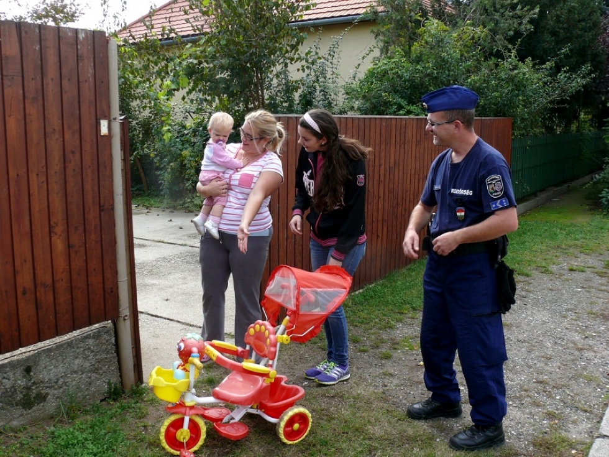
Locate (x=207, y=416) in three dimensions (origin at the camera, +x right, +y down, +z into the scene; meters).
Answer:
(-0.54, 1.06, 3.40)

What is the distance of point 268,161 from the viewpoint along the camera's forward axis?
4.01m

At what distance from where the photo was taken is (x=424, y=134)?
7.73m

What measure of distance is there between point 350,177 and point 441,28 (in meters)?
7.28

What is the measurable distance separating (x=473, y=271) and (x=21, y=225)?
252 centimetres

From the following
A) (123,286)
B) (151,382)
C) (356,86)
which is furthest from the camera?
(356,86)

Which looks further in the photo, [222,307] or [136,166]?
[136,166]

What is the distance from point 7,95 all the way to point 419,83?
750 centimetres

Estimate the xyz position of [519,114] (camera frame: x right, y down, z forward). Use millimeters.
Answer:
(4013, -2137, 11297)

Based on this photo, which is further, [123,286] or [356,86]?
[356,86]

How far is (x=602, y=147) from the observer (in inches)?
718

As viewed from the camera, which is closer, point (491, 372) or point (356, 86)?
point (491, 372)

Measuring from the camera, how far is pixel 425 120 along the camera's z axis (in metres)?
7.44

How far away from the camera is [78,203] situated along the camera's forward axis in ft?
11.8

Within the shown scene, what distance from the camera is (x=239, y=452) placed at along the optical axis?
3.37m

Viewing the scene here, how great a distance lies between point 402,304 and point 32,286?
12.2 ft

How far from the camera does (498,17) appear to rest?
12297 millimetres

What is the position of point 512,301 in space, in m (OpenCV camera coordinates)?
(1.17, 0.41, 3.38)

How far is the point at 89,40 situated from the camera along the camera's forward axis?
351 cm

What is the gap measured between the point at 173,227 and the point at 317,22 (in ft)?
18.8

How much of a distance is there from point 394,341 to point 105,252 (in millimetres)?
2599

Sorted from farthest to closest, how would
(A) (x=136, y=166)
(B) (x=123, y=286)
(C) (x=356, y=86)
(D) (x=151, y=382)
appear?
(A) (x=136, y=166) > (C) (x=356, y=86) > (B) (x=123, y=286) > (D) (x=151, y=382)

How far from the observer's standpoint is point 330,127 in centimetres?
401
